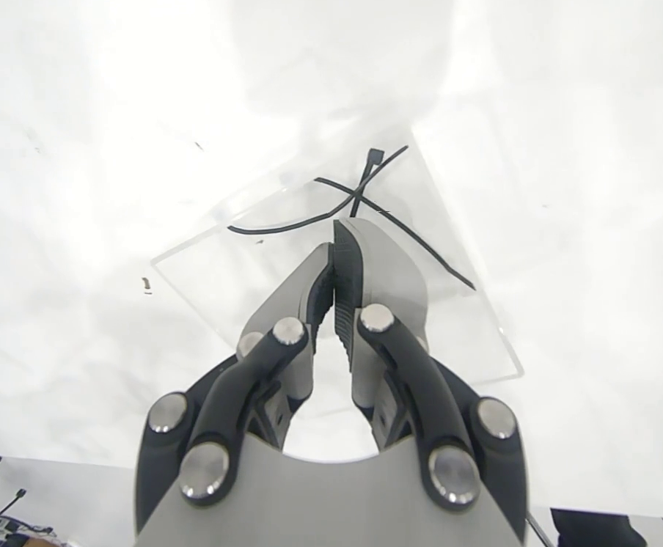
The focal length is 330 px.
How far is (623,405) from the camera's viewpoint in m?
0.17

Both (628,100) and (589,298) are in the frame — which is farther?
(589,298)

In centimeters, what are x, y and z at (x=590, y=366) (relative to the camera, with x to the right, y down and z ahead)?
(12.5, 4.4, 16.3)

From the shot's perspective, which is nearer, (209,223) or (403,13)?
(403,13)

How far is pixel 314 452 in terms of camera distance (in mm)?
264

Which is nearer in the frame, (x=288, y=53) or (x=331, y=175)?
(x=288, y=53)

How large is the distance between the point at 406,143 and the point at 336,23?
0.04 meters

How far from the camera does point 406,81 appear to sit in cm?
10.1

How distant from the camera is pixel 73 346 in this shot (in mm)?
231

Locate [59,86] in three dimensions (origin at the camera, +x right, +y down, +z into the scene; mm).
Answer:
(-107, -74, 121)

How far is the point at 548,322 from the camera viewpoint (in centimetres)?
15.2

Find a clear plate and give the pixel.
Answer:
(474, 333)

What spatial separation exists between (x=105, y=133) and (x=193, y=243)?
2.29 inches

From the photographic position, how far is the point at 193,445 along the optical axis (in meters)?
0.07

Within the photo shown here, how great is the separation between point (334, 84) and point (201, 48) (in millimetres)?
48

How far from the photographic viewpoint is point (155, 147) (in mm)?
130

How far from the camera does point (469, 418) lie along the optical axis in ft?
0.24

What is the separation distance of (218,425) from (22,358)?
0.915 feet
